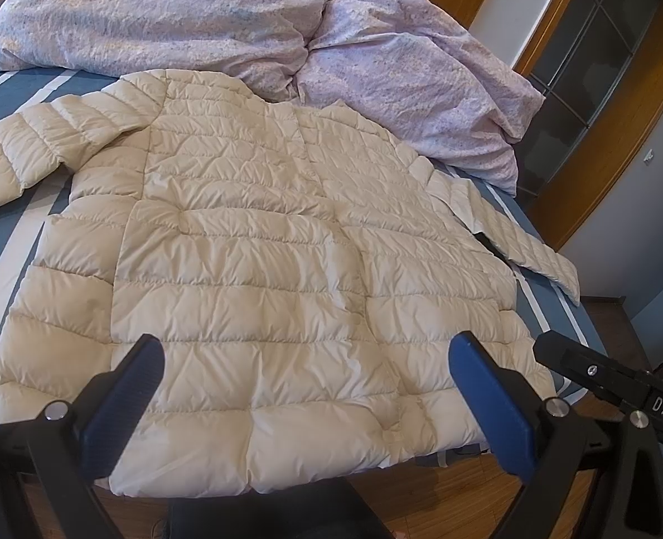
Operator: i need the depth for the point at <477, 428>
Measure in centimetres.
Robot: around 25.0 centimetres
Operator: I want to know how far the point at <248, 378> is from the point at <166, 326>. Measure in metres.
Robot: around 0.063 metres
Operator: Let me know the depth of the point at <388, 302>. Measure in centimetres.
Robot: around 30.2 centimetres
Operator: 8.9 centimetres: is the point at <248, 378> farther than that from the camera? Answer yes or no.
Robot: yes
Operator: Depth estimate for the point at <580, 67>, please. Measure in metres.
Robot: around 1.044 metres
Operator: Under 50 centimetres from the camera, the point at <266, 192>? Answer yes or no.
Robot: yes
